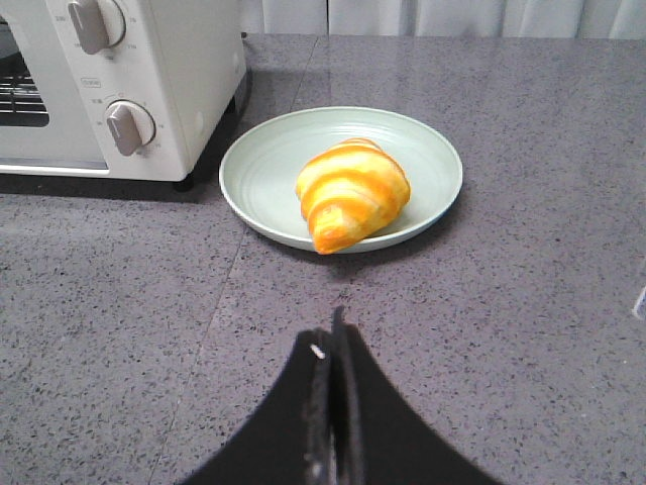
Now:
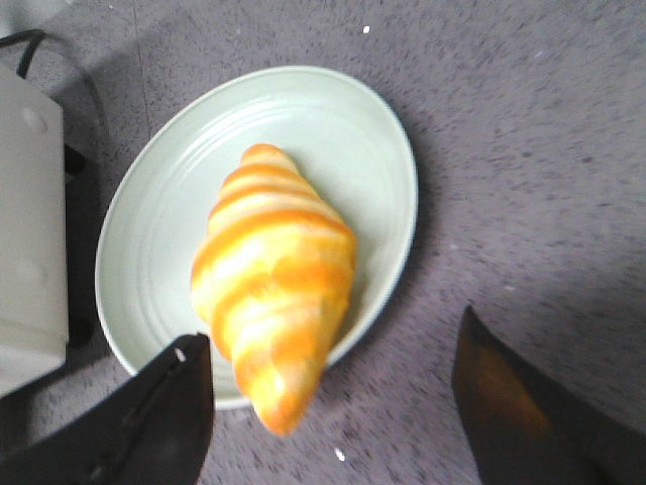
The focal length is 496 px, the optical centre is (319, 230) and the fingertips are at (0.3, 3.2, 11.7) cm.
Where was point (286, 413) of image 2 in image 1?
[333, 238]
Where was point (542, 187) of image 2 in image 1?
[525, 240]
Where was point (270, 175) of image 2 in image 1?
[377, 148]
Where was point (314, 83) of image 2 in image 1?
[418, 133]
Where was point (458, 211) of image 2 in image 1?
[470, 230]
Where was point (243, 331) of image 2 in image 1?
[333, 191]
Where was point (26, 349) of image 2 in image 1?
[179, 154]
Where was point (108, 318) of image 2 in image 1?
[224, 176]
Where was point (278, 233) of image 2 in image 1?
[378, 159]
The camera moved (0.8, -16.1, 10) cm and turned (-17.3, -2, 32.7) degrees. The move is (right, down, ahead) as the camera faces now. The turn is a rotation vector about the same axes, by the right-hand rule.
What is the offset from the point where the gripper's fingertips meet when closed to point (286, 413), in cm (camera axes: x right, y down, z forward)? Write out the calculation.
Match in image 1: (333, 238)
Lens distortion: small
With the camera's turn undone = (333, 238) rotated by (17.3, 2, -32.7) degrees = (310, 78)
Disparity in y = 78 - 413 = -335 px
Pixels from centre = 78 - 230 = -152 px
Depth = (focal length * move down - pixels from centre * move ahead) / disparity = (496 * (-16.1) - (-152) * 10) / (-335) = (-7985.6 - (-1520)) / (-335) = -6465.6 / (-335) = 19.3 cm
Right of the camera = (x - centre x) * depth / focal length = (286 - 319) * 19.3 / 496 = -1.3 cm
Down from the camera = (y - centre y) * depth / focal length = (413 - 230) * 19.3 / 496 = 7.1 cm
From the fingertips = (right, down, depth) - fingertips = (-1.3, 7.1, 19.3) - (0.3, 3.2, 11.7) = (-1.6, 3.9, 7.6) cm
Would the fingertips close on that exact spot? no
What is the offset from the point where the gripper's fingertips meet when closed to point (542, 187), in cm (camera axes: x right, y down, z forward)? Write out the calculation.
Match in image 1: (525, 240)
Lens distortion: small
With the camera's turn undone = (525, 240) rotated by (17.3, 2, -32.7) degrees = (487, -38)
Disparity in y = -38 - 187 = -225 px
Pixels from centre = -38 - 230 = -268 px
Depth = (focal length * move down - pixels from centre * move ahead) / disparity = (496 * (-16.1) - (-268) * 10) / (-225) = (-7985.6 - (-2680)) / (-225) = -5305.6 / (-225) = 23.6 cm
Right of the camera = (x - centre x) * depth / focal length = (542 - 319) * 23.6 / 496 = 10.6 cm
Down from the camera = (y - centre y) * depth / focal length = (187 - 230) * 23.6 / 496 = -2.0 cm
From the fingertips = (right, down, depth) - fingertips = (10.6, -2.0, 23.6) - (0.3, 3.2, 11.7) = (10.3, -5.2, 11.9) cm
Would the fingertips close on that exact spot? no
